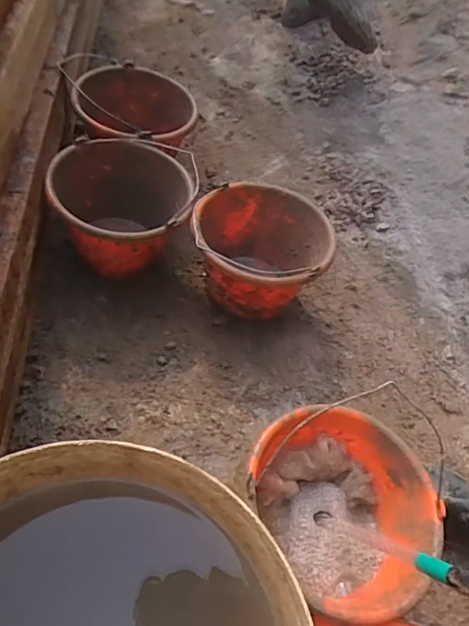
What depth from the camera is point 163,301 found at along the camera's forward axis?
36.22 inches

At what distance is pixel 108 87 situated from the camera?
1.114 meters

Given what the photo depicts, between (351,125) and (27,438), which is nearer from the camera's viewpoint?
(27,438)

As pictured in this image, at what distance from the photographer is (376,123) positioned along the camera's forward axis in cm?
138.3

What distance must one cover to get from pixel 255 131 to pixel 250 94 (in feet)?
0.567

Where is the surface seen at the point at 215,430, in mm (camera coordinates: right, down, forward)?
(-30, 182, 769)

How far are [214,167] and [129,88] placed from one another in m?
0.255

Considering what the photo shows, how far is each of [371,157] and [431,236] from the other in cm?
30.1

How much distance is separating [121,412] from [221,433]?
15.7 centimetres

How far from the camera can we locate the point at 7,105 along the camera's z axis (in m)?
0.725

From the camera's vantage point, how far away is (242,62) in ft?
5.032

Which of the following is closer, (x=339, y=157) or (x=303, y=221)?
(x=303, y=221)

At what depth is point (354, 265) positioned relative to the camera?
3.438 feet

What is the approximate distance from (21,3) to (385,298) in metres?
0.838

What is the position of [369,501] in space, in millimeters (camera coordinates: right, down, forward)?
(188, 262, 689)

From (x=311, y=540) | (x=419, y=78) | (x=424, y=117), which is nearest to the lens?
(x=311, y=540)

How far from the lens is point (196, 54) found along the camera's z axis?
1.507 meters

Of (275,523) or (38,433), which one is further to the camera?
(38,433)

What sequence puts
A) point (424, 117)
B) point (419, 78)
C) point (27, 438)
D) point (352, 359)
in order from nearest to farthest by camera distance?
point (27, 438) → point (352, 359) → point (424, 117) → point (419, 78)

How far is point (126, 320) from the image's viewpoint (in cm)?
87.7

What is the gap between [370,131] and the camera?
1367 mm

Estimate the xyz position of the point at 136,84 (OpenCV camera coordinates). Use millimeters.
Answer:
(-218, -509, 1106)

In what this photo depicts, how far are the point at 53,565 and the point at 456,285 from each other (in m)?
0.897
